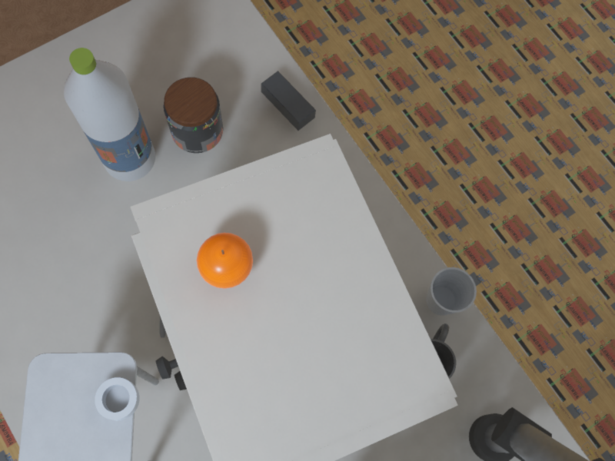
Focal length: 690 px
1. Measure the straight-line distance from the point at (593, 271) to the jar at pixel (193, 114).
About 57.2 inches
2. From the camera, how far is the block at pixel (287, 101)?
About 46.4 inches
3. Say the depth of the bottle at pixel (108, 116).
About 36.9 inches
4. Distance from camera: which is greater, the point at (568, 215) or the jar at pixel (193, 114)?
The point at (568, 215)
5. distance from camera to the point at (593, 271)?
About 80.7 inches
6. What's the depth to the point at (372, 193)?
About 46.0 inches
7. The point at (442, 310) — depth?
About 41.3 inches
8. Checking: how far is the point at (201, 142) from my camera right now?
About 44.6 inches
